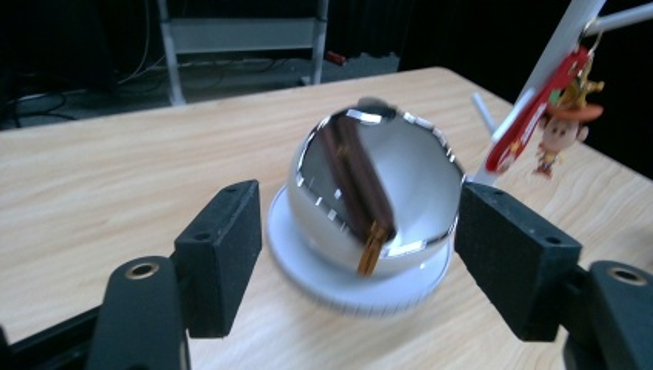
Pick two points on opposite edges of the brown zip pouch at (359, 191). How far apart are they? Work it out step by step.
Physical size ≈ 10.2 cm
Endpoints: (337, 119), (379, 255)
Size in pixels = √((379 − 337)² + (255 − 119)²) = 142 px
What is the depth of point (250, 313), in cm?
24.6
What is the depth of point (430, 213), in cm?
26.9
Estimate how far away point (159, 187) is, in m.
0.329
